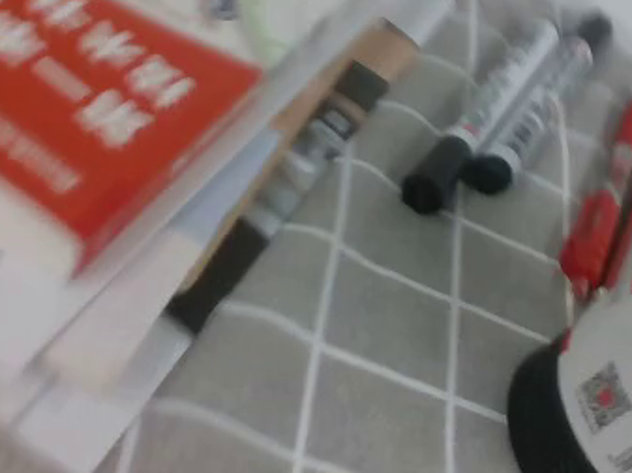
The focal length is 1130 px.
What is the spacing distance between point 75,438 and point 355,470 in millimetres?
80

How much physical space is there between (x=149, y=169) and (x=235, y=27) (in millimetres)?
72

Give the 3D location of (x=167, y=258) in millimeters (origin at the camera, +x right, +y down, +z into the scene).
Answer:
(-40, 6, 311)

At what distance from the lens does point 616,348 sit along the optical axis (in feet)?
1.050

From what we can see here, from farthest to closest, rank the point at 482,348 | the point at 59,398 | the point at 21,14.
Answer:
the point at 482,348
the point at 21,14
the point at 59,398

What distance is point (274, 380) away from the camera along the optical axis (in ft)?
1.065

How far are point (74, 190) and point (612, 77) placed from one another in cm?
30.2

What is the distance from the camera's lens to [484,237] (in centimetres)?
40.5

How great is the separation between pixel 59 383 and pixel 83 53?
0.093m

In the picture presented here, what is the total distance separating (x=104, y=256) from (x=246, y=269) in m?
0.055

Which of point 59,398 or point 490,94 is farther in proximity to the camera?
point 490,94

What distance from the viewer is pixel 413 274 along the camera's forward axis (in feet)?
1.234

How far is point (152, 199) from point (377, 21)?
0.164 m

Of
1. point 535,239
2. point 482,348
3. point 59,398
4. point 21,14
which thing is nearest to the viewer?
point 59,398

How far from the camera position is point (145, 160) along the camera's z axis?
12.08 inches

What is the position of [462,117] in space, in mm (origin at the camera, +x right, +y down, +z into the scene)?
(55, -45, 427)

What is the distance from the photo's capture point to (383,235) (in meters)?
0.380

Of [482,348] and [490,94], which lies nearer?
[482,348]

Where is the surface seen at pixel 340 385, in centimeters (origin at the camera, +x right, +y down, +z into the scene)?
(0.7, 4.4, 33.5)

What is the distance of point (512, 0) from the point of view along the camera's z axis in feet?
1.678

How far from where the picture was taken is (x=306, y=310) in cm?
34.6

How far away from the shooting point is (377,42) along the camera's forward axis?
0.440m
